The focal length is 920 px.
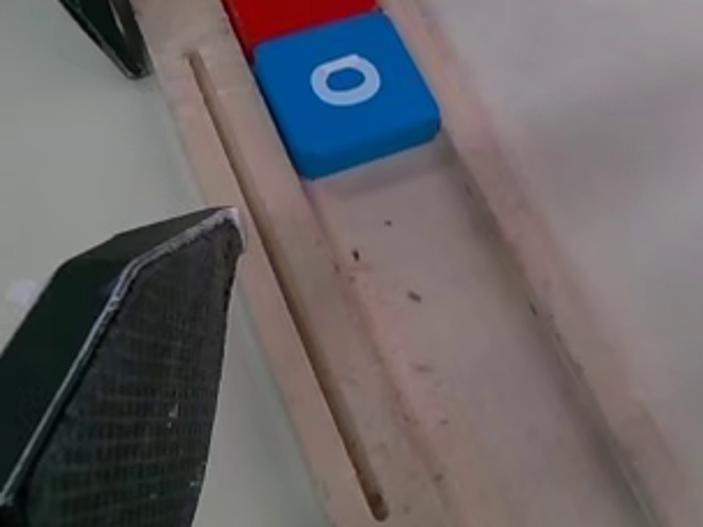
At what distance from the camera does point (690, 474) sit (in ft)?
0.528

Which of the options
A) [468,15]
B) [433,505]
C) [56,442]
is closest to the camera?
[56,442]

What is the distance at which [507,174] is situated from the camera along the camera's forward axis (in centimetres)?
19.0

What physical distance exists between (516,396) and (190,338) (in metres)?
0.092

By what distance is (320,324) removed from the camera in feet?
0.569

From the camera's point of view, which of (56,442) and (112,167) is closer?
(56,442)

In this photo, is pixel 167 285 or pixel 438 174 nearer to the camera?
pixel 167 285

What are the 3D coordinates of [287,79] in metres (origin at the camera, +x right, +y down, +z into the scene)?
(-0.013, -0.039, 0.193)

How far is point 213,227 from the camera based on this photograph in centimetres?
9.7

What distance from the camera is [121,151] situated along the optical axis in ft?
0.638

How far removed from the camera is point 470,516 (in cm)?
15.8

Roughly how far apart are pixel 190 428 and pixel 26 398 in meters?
0.024

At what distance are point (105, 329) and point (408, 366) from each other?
0.103m

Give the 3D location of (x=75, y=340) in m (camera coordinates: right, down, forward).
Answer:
(-0.020, 0.006, 0.071)

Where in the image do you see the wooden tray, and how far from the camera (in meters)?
(521,518), 0.157 meters

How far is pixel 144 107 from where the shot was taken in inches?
7.86

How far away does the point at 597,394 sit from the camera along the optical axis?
0.167 meters

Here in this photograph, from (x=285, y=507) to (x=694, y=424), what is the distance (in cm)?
7.6
